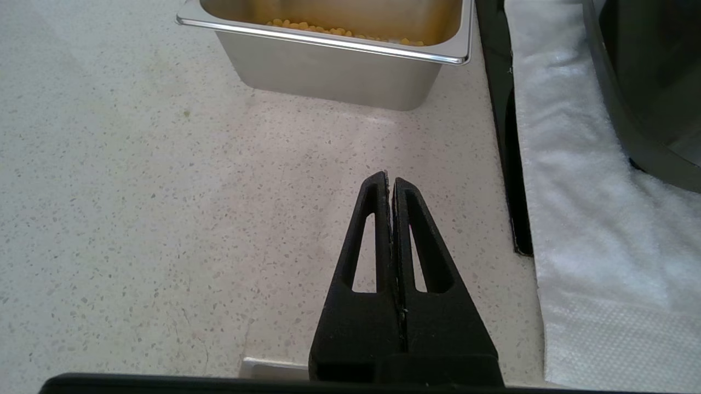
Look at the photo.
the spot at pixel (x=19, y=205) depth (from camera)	31.1 cm
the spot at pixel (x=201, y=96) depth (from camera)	36.1 cm
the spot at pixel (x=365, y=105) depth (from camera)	35.4 cm
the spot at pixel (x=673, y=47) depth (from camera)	27.2 cm
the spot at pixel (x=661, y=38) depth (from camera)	28.4 cm
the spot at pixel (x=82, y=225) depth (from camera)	30.3 cm
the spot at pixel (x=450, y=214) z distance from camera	30.7 cm
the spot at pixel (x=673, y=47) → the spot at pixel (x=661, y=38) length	1.7 cm
